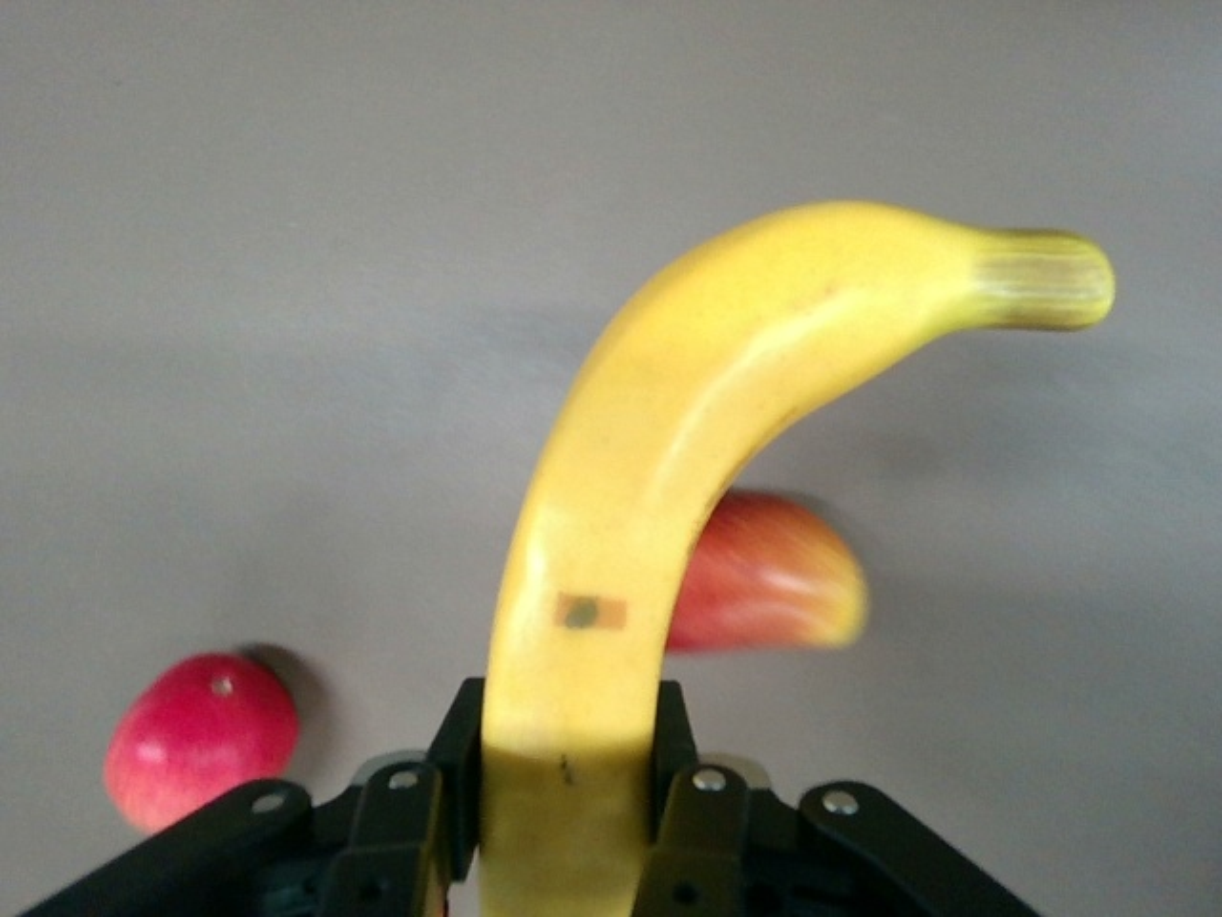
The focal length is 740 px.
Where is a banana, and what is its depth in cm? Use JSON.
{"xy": [799, 304], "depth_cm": 12.7}
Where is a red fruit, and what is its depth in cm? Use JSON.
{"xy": [210, 726], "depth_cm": 32.3}
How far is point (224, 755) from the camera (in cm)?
32.2
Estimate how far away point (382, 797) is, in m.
0.11
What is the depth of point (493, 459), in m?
0.34
